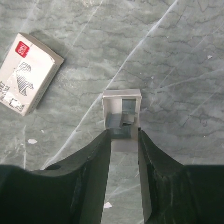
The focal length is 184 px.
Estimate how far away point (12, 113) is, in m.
0.158
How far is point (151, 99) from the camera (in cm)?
15.8
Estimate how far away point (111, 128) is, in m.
0.156
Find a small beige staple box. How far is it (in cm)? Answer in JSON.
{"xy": [24, 74], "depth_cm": 12.8}
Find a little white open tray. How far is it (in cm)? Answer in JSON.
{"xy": [122, 107], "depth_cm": 15.7}
